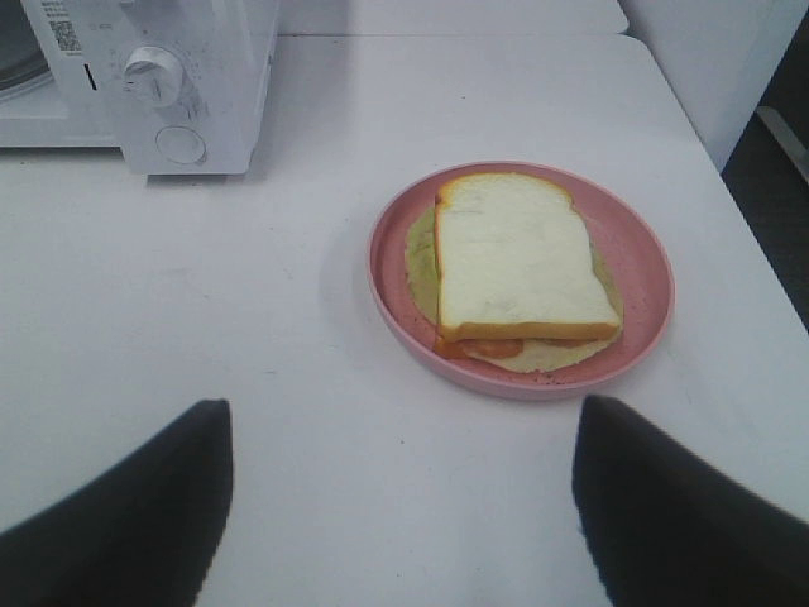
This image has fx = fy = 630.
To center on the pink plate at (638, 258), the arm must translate right.
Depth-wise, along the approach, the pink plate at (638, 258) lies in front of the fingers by 32.7 centimeters.
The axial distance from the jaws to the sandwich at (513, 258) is 28.4 centimeters.
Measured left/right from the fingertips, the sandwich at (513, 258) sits 7.7 centimeters to the right.
